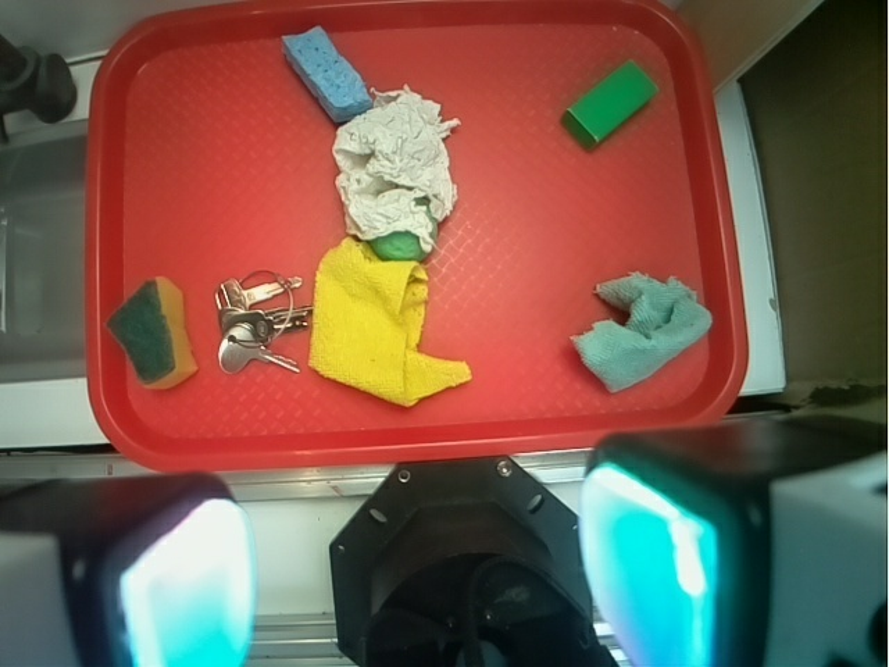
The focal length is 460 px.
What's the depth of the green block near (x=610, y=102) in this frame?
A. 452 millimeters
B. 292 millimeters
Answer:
B
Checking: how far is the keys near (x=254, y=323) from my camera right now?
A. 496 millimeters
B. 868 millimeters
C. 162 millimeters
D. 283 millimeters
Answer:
D
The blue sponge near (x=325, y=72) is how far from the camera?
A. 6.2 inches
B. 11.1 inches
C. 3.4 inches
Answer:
B
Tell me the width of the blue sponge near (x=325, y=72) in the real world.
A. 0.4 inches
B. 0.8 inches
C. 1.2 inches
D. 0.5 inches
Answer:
C
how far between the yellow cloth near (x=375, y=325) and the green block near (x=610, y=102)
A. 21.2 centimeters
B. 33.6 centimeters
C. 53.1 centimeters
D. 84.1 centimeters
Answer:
A
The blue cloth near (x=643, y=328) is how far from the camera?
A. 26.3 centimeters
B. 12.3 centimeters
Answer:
A
